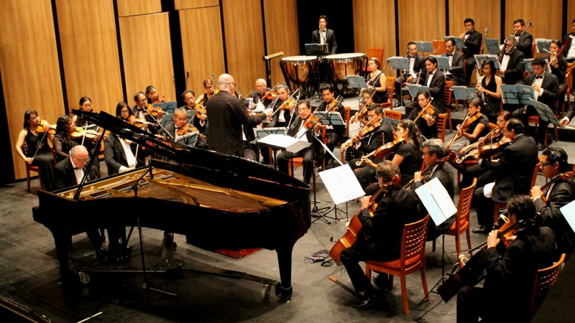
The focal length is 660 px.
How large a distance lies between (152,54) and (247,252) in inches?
242

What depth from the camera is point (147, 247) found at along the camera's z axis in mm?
7016

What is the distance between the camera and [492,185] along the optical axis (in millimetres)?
6727

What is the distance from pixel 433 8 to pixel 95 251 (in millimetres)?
9141

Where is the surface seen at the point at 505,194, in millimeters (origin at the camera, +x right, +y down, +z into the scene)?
(2104, 322, 6398)

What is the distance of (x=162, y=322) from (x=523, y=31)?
834 centimetres

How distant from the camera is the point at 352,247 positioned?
5418 millimetres

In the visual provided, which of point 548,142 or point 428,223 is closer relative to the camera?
point 428,223

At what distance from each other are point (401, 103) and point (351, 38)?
3.30m

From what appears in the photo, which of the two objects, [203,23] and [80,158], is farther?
[203,23]

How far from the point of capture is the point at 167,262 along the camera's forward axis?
6.41 metres

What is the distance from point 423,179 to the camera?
5887 millimetres

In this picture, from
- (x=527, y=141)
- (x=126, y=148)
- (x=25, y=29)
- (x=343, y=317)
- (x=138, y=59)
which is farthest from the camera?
(x=138, y=59)

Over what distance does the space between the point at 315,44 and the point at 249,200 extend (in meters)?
7.60

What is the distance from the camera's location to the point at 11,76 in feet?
31.9

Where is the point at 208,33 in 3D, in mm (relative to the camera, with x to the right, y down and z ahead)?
(-1521, -2457, 12703)

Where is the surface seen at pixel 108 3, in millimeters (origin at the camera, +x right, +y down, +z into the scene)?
(-2937, -2606, 10906)

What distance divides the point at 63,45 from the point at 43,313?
5.76 meters

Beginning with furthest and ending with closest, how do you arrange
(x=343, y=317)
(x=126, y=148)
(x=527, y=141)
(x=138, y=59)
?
(x=138, y=59) > (x=126, y=148) > (x=527, y=141) > (x=343, y=317)

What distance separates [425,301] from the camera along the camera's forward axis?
5.46m

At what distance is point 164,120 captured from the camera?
9219 mm

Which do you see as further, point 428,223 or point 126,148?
point 126,148

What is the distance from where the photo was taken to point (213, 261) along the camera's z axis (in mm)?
6570
